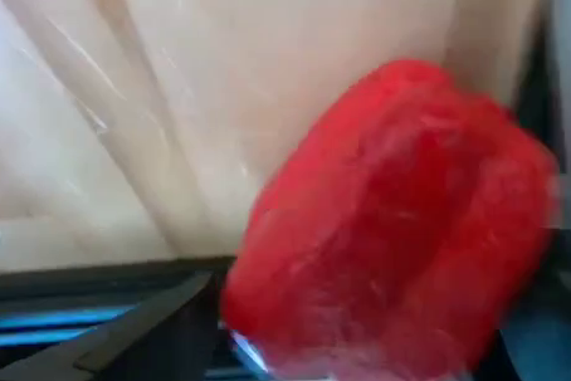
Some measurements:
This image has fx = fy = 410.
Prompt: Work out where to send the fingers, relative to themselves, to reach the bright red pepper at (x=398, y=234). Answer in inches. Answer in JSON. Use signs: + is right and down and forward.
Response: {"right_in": 0.2, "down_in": -1.0, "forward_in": -0.8}

